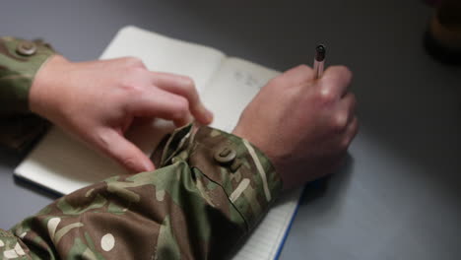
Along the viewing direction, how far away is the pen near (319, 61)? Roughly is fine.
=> I'd estimate 66 cm.
